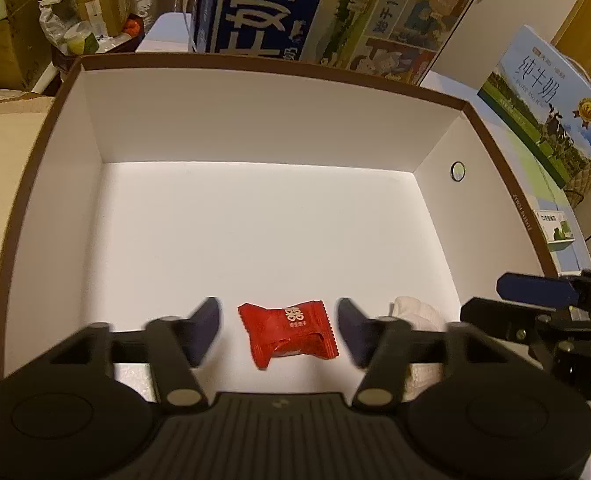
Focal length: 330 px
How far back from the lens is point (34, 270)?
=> Measured from the camera, point (34, 270) is 126 millimeters away.
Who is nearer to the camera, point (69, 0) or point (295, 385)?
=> Between point (69, 0) and point (295, 385), the one closer to the camera is point (295, 385).
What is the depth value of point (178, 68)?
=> In this image, the depth of point (178, 68) is roughly 196 millimeters.
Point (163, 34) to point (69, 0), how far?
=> The straight-line distance between point (163, 34) and point (69, 0) is 597 millimeters.
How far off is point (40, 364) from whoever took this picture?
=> The image puts point (40, 364) at a depth of 60 millimeters.
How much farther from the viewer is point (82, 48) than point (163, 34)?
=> Taking point (163, 34) as the reference, point (82, 48) is farther away by 248 millimeters.
